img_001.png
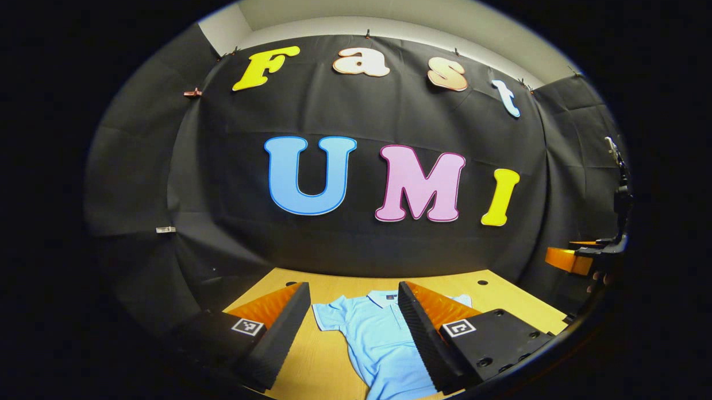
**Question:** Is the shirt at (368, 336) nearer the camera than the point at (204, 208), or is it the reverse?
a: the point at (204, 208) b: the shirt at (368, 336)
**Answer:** b

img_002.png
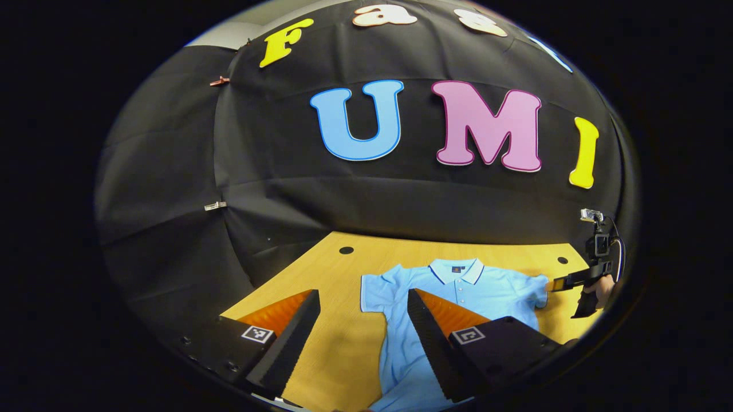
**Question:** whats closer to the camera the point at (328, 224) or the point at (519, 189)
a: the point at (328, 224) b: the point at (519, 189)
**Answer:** b

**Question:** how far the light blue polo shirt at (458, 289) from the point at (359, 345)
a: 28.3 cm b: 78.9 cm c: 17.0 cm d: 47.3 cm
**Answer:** a

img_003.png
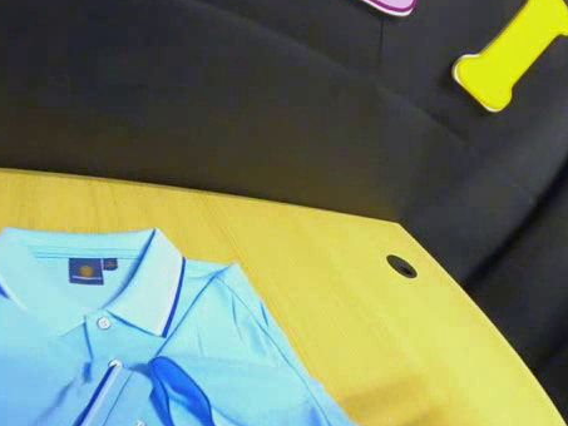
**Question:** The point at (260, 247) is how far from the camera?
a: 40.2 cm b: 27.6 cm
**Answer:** a

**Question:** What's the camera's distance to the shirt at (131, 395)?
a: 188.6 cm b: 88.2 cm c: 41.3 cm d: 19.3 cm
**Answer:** d

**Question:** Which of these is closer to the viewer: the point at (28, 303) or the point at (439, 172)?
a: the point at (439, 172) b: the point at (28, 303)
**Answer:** b

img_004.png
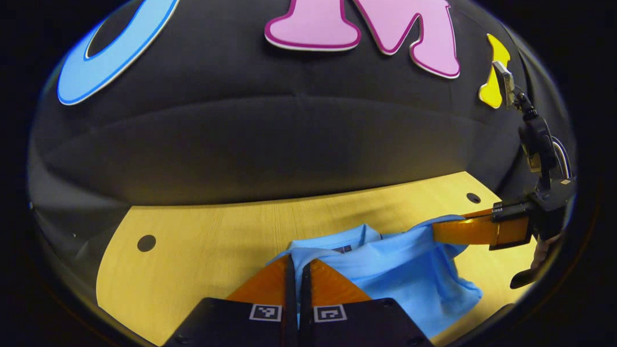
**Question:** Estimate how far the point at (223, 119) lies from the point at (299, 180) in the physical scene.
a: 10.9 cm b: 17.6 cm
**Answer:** b

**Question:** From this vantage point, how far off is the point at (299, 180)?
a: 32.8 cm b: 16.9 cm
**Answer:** a

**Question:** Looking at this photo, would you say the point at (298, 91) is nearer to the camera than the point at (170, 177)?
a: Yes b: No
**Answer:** a

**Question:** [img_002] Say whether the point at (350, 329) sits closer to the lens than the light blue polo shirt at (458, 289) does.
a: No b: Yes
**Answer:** b

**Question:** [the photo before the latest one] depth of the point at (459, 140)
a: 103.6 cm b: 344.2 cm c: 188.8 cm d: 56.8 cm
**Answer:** d

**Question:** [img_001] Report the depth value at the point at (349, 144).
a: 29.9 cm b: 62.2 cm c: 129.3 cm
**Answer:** b

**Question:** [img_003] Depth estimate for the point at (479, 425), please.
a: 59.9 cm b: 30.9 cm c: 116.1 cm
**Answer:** b

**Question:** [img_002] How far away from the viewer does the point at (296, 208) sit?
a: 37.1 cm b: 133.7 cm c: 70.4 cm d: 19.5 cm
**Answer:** c

